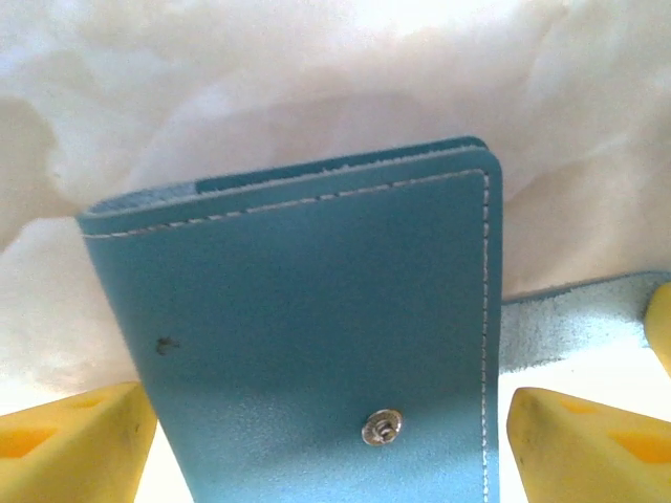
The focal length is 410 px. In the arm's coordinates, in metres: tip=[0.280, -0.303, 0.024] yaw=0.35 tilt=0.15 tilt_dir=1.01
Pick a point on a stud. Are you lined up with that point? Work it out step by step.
Stud: pixel (380, 429)
Where the gripper would land: (332, 405)
Gap right in the image ≈ 0.008 m
Gap up in the image ≈ 0.005 m (measured parallel to the ground, though from here the point appears below the landing spot)
Image right, in the arm's axes = (cos(yaw), sin(yaw)) = (cos(0.35), sin(0.35)) = (0.939, 0.343)
Image up, in the arm's axes = (-sin(yaw), cos(yaw)) = (-0.343, 0.939)
Move = gap right × image right + gap up × image up = 0.008 × (0.939, 0.343) + 0.005 × (-0.343, 0.939) = (0.006, 0.007) m
Goal = tip + move = (0.280, -0.303) + (0.006, 0.007) = (0.286, -0.296) m
Distance to move = √(0.006² + 0.007²) = 0.009 m
Lined up (within 0.02 m)? 0.009 < 0.02, so yes
